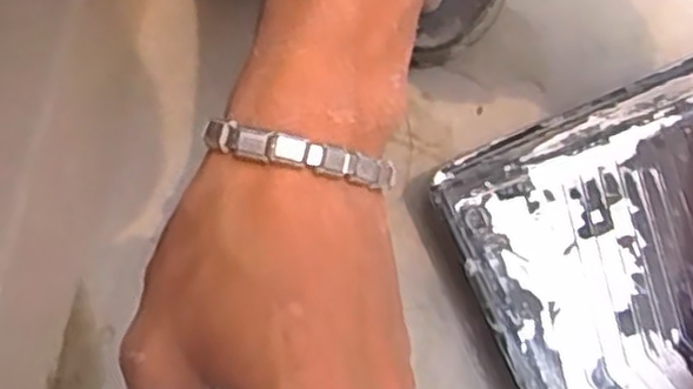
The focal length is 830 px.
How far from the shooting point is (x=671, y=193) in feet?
1.59

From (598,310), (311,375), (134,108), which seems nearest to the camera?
(311,375)

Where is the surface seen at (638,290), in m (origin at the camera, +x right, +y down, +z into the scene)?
(0.167, 0.055, 0.464)

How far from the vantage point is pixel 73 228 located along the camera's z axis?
501 mm

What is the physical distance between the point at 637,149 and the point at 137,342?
35.5 cm

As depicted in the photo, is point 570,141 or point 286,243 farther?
point 570,141

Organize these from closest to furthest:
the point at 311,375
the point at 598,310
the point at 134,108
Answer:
the point at 311,375, the point at 598,310, the point at 134,108

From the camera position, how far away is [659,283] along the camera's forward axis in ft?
1.53

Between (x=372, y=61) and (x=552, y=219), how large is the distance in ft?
0.88

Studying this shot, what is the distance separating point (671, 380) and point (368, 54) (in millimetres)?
302

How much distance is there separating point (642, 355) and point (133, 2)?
391mm

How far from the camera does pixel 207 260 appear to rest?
23.3 cm

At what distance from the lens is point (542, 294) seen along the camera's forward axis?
1.532 feet

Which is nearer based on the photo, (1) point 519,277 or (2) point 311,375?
(2) point 311,375

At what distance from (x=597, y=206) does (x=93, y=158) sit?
30.1 cm

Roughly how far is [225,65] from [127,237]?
135mm

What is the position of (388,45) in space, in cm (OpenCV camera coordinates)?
(1.3, -4.5, 24.8)

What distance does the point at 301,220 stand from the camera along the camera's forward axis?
0.769 ft

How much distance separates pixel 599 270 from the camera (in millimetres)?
471

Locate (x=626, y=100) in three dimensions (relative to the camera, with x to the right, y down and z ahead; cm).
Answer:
(16.4, -5.5, 47.2)

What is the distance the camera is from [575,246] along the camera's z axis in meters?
0.48

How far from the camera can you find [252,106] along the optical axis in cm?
23.5

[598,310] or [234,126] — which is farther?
[598,310]
